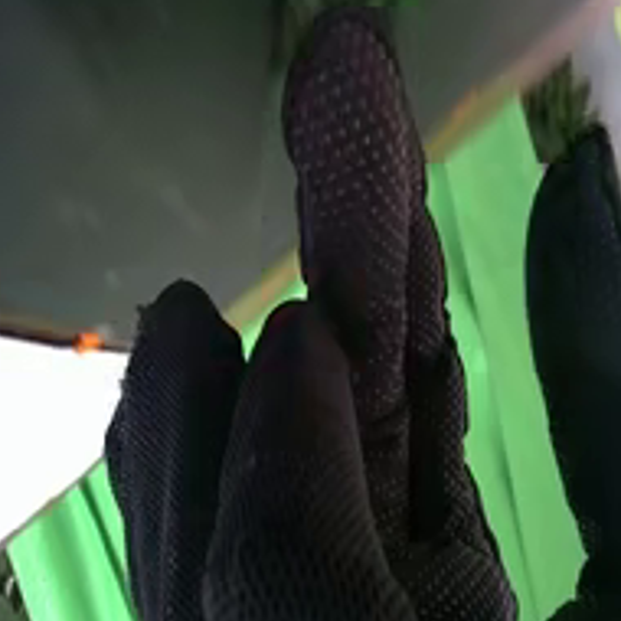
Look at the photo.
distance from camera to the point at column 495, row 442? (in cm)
129.4 centimeters.
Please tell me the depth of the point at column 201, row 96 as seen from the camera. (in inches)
4.2 inches.
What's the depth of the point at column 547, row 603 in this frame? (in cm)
126.5 centimeters.
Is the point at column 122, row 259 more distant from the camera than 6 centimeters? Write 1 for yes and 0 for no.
1
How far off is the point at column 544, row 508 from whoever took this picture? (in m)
1.279 meters.
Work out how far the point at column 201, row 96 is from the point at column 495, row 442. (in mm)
1406 millimeters.
